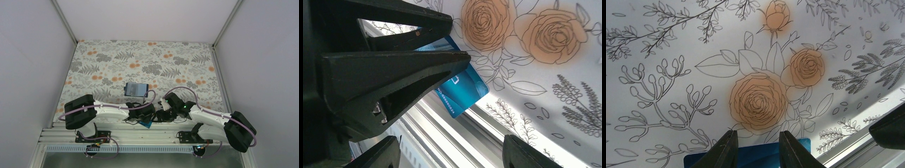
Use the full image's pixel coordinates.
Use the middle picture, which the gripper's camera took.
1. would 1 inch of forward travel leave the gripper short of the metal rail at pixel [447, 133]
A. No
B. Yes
B
